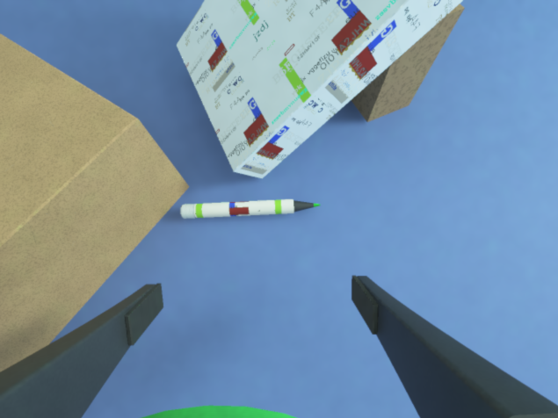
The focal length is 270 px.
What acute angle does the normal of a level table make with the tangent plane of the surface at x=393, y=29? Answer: 0 degrees
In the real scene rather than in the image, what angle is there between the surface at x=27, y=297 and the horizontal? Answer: 90 degrees
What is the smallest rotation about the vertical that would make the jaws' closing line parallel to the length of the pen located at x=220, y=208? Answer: 0 degrees
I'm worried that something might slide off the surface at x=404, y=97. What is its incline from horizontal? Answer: 90 degrees
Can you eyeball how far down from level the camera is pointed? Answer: 68 degrees
